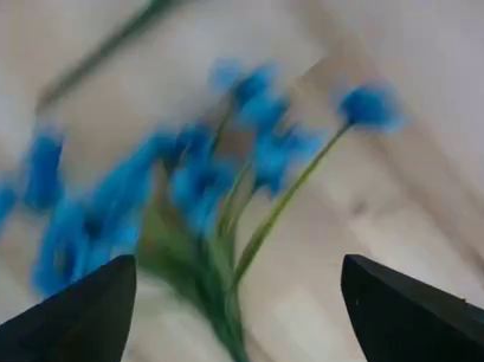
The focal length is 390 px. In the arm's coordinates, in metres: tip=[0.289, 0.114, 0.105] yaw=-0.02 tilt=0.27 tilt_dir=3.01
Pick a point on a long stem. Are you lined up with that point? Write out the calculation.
Long stem: pixel (268, 224)
Spot straight below the gripper: (286, 179)
Offset right in the image ≈ -0.008 m
Offset up in the image ≈ -0.026 m
Image right, in the arm's axes = (cos(yaw), sin(yaw)) = (cos(-0.02), sin(-0.02)) = (1.000, -0.020)
Image up, in the arm's axes = (-sin(yaw), cos(yaw)) = (0.020, 1.000)
Move = offset right × image right + offset up × image up = -0.008 × (1.000, -0.020) + (-0.026) × (0.020, 1.000) = (-0.009, -0.026) m
Target = tip + move = (0.289, 0.114) + (-0.009, -0.026) = (0.280, 0.088) m
Distance to move = √((-0.009)² + (-0.026)²) = 0.028 m
Lined up (within 0.02 m)? 0.028 ≥ 0.02, so no
